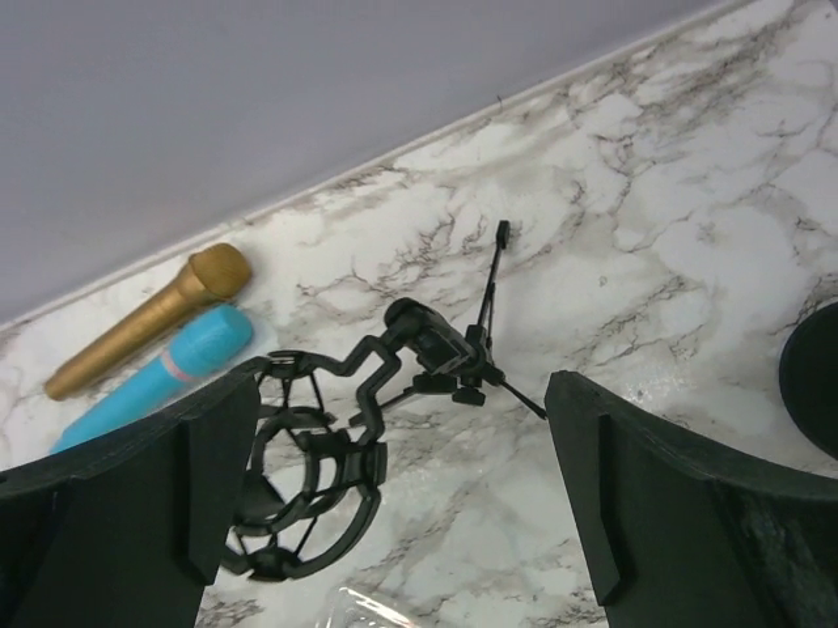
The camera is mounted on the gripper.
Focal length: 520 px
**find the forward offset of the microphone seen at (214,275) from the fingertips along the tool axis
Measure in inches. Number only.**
8.8

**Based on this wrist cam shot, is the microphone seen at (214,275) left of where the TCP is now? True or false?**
true

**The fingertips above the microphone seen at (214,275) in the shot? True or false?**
false

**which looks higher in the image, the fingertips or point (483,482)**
the fingertips

